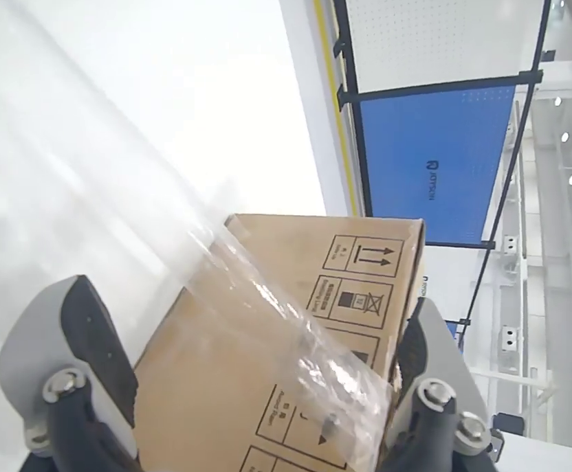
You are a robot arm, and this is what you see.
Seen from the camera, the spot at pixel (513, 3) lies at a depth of 1.80 m.
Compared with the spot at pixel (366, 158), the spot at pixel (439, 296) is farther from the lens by 0.89 m.
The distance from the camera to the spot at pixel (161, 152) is 0.23 m.
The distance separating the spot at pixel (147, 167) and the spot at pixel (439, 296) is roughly 3.90 m.
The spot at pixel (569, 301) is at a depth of 6.63 m.
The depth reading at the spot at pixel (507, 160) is 2.41 m.
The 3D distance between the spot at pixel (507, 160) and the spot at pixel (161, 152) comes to 2.73 m.
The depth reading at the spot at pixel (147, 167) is 0.21 m.
